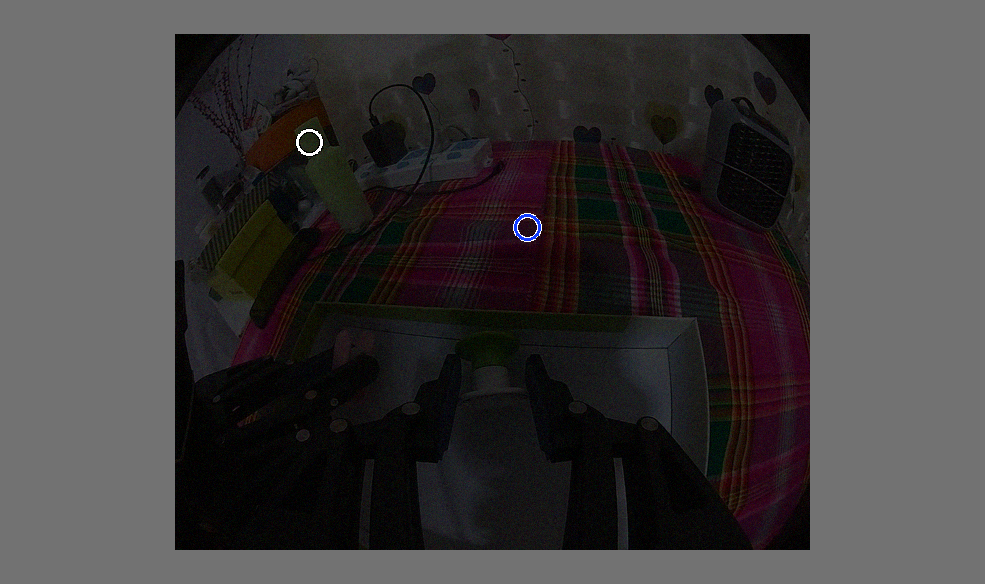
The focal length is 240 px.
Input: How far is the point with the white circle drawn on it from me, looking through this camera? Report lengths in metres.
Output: 0.159 metres.
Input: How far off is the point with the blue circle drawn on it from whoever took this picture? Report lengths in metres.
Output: 0.192 metres.
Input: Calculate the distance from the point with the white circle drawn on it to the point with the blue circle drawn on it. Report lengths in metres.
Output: 0.244 metres.
